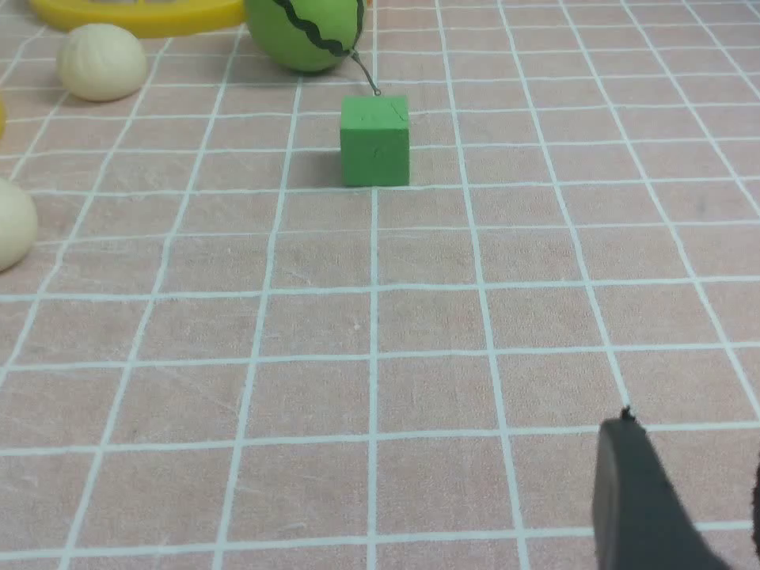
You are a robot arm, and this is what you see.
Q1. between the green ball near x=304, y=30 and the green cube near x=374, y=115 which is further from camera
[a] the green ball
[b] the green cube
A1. a

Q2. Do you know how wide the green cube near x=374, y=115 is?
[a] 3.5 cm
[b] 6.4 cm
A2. a

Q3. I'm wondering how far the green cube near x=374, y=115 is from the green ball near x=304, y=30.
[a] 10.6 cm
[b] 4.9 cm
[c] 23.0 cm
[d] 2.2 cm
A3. a

